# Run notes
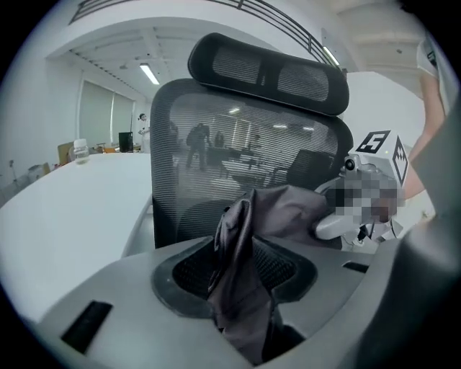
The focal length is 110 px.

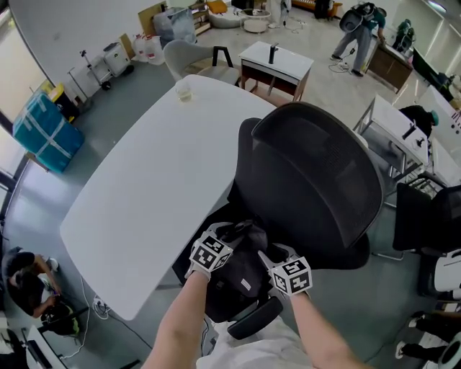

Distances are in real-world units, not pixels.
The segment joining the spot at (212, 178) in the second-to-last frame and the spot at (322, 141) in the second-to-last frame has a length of 28.9 centimeters.
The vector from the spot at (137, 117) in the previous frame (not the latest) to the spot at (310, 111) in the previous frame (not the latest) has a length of 594.6 centimeters.
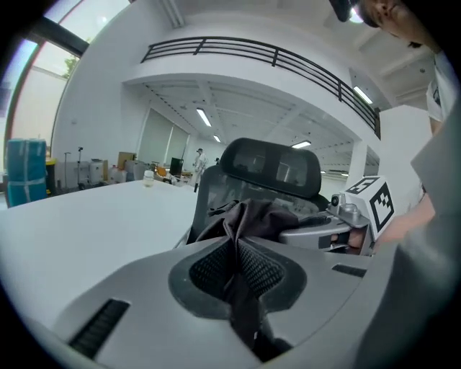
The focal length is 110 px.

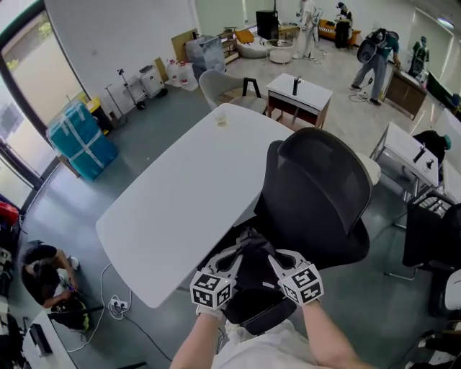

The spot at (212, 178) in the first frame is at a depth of 23.3 centimeters.
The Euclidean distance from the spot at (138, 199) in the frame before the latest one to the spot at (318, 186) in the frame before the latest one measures 74.5 centimeters.
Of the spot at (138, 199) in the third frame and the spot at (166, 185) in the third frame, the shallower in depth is the spot at (138, 199) in the third frame.
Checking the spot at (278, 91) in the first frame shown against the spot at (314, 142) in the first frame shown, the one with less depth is the spot at (278, 91) in the first frame shown.
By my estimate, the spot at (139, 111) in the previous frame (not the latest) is 209.9 centimeters from the camera.
